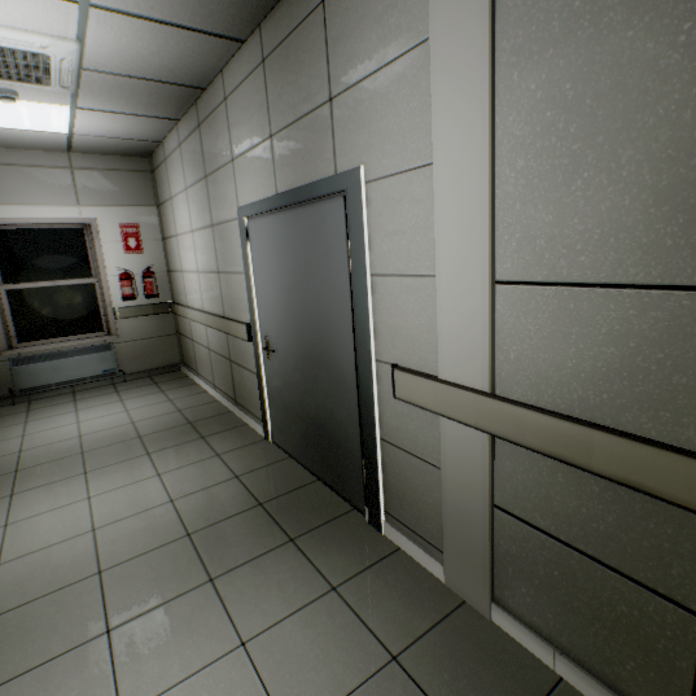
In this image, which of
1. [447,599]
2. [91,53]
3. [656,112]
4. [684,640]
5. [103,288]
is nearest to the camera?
[656,112]

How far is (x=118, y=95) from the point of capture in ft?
12.6

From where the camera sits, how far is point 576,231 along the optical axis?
1331 mm

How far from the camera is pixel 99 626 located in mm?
2180

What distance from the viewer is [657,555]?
4.33 feet

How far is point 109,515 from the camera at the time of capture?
123 inches

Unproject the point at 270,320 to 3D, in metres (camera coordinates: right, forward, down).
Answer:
(-0.65, 3.53, -0.24)

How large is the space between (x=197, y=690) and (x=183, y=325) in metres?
5.24

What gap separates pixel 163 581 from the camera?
2.44 m

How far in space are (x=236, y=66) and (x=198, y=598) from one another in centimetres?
365

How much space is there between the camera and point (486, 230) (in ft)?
5.19

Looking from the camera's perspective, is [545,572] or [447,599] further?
[447,599]

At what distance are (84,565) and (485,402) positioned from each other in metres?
2.58

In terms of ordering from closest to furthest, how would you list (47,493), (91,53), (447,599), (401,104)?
(401,104)
(447,599)
(91,53)
(47,493)

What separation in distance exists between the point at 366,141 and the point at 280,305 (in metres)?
1.53

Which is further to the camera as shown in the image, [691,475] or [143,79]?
[143,79]

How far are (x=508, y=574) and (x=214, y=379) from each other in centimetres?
438

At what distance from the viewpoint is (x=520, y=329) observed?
1579mm

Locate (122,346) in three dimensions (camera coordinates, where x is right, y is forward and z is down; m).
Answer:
(-3.42, 6.48, -0.03)

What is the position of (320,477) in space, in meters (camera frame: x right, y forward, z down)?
(-0.20, 3.28, 1.00)

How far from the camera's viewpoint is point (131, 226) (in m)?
6.26

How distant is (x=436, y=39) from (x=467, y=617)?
8.45ft

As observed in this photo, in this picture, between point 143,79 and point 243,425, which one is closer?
point 143,79
